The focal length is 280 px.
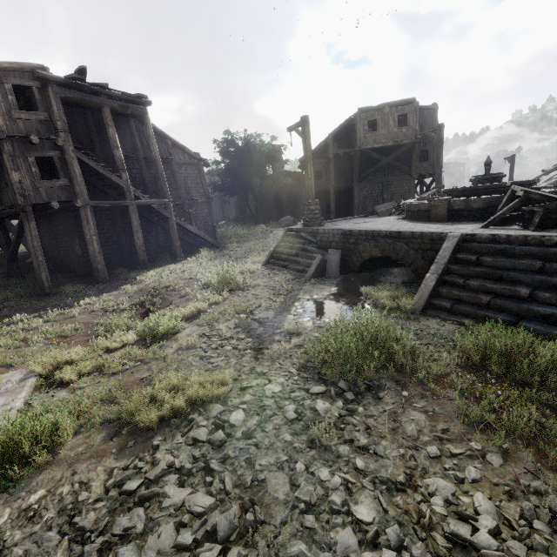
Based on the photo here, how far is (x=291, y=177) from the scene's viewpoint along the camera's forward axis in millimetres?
36219

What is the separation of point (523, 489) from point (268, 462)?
244 centimetres

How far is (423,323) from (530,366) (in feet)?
6.79

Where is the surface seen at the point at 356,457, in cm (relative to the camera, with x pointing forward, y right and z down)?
(309, 86, 198)

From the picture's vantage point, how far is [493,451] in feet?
9.77

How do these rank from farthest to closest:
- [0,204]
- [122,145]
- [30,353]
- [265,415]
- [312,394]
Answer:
1. [122,145]
2. [0,204]
3. [30,353]
4. [312,394]
5. [265,415]

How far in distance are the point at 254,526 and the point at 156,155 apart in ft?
60.3

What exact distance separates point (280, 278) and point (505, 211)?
7.03m

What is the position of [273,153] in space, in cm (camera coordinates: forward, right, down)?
(3331, -57, -1494)

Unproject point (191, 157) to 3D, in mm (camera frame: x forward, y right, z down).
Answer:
(21141, -6639, -9150)

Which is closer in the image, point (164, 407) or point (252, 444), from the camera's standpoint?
point (252, 444)

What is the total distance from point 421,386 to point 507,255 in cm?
408

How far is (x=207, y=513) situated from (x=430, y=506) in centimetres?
208

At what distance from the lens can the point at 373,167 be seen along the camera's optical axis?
2498 cm

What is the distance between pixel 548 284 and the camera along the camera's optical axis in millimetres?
5098

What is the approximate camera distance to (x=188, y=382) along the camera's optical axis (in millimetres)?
4391

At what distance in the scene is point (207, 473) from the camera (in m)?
3.09

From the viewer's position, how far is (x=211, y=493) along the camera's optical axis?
2.87 metres

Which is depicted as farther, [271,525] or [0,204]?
[0,204]

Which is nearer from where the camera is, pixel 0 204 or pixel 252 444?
pixel 252 444

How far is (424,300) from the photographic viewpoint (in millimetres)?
6488

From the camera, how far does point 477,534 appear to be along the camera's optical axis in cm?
225

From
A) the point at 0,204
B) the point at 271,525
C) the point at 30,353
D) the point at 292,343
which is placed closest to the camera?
the point at 271,525
